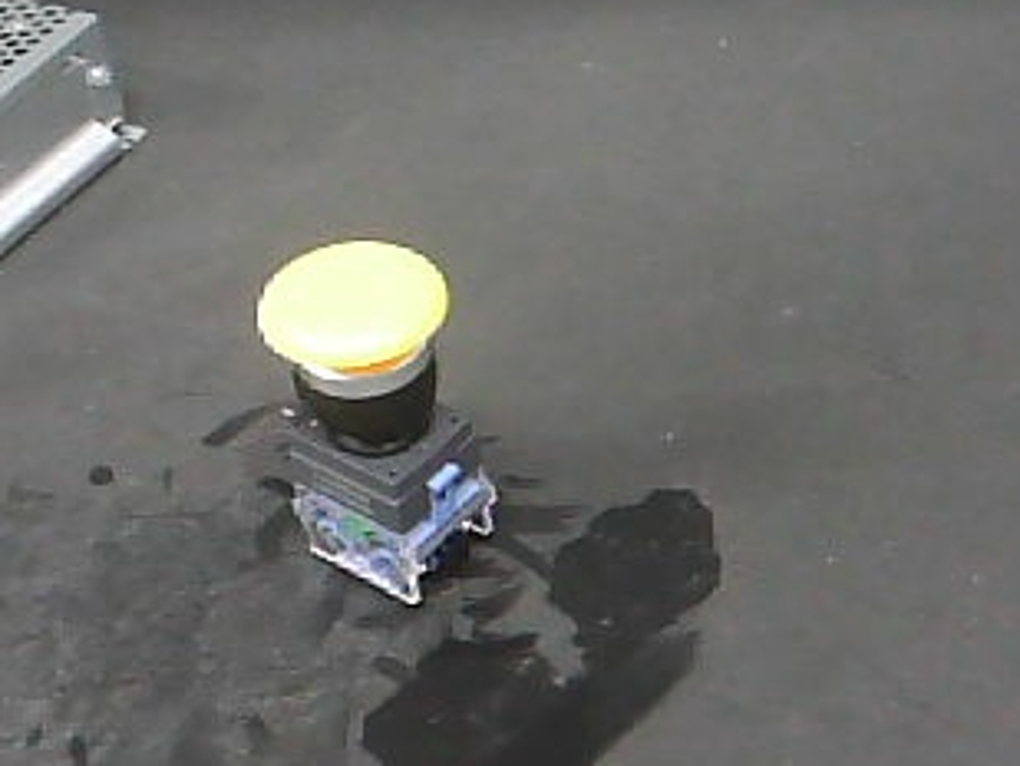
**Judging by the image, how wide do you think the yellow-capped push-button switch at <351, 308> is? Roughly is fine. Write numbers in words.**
Thirty-nine millimetres.

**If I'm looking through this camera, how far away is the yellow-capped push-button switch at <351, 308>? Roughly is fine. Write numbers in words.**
Three hundred forty-two millimetres.

